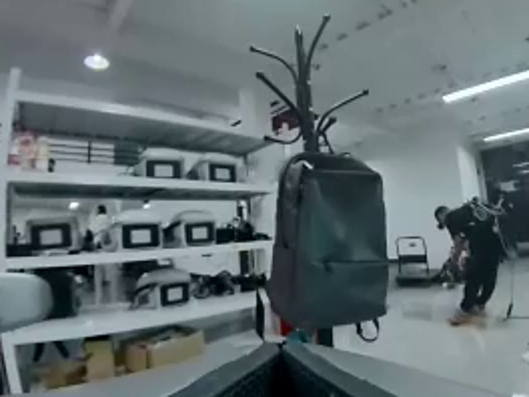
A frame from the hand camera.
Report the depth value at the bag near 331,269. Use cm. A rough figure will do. 64
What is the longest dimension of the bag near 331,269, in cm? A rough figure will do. 42
